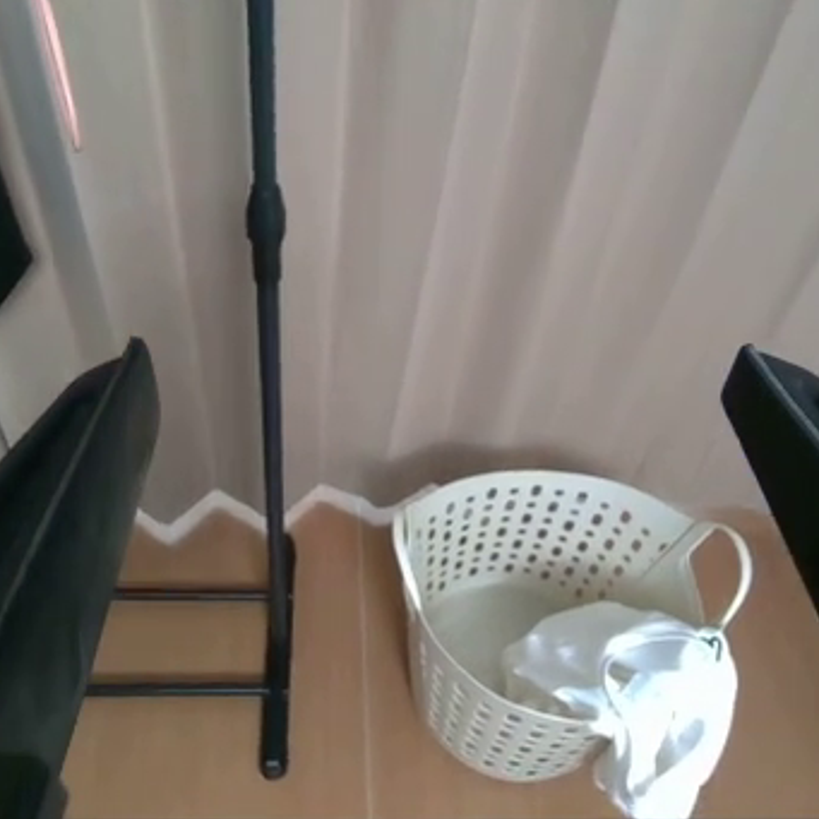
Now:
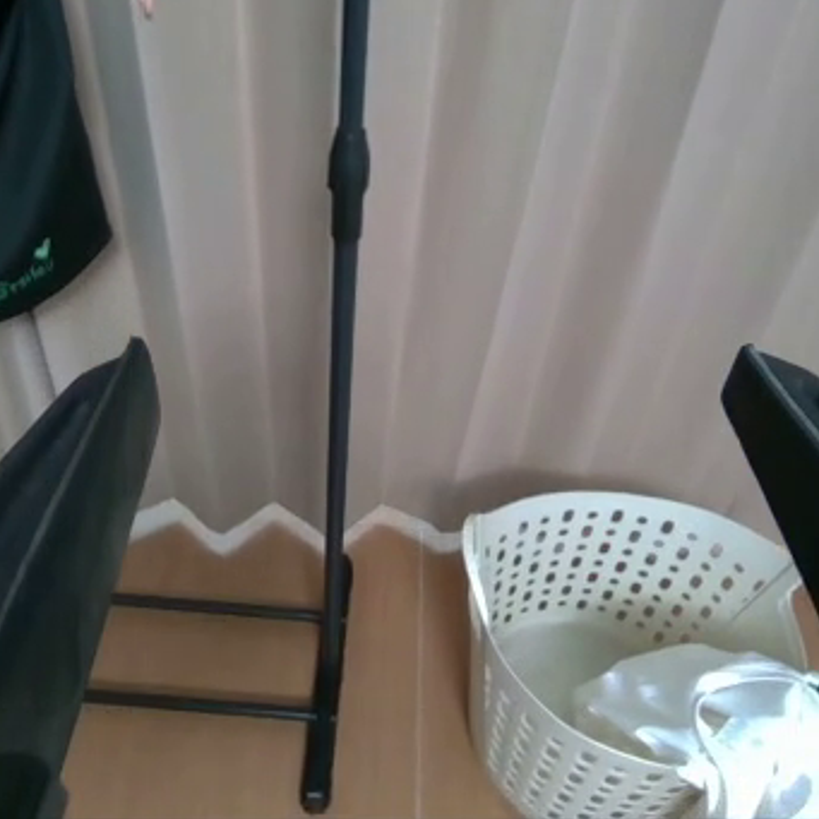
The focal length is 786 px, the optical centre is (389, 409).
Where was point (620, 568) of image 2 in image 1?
[542, 534]
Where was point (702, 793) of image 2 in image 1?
[611, 742]
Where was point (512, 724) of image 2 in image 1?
[447, 690]
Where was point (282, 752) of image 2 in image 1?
[239, 727]
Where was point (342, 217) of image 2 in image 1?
[262, 263]
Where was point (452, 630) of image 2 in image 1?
[391, 600]
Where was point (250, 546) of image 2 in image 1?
[196, 532]
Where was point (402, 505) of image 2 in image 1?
[338, 483]
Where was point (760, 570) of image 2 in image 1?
[664, 533]
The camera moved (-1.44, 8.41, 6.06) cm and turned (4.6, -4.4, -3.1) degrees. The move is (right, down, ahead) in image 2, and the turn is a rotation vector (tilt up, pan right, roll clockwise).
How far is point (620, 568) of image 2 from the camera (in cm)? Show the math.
Match in image 1: (542, 534)
Lens distortion: small
With the camera's turn undone = (542, 534) rotated by (-4.6, 4.4, 3.1) degrees = (600, 613)
Shift in y = 613 - 568 = 45 px
Pixels from centre = 613 - 409 = 204 px
Depth = (focal length * move down - pixels from centre * move ahead) / shift = (786 * 8.41 - 204 * 6.06) / 45 = (6610.26 - 1236.24) / 45 = 5374.02 / 45 = 119.4 cm
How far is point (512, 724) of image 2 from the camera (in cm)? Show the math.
Match in image 1: (447, 690)
Lens distortion: small
With the camera's turn undone = (447, 690) rotated by (-4.6, 4.4, 3.1) degrees = (493, 771)
Shift in y = 771 - 724 = 47 px
Pixels from centre = 771 - 409 = 362 px
Depth = (focal length * move down - pixels from centre * move ahead) / shift = (786 * 8.41 - 362 * 6.06) / 47 = (6610.26 - 2193.72) / 47 = 4416.54 / 47 = 94.0 cm
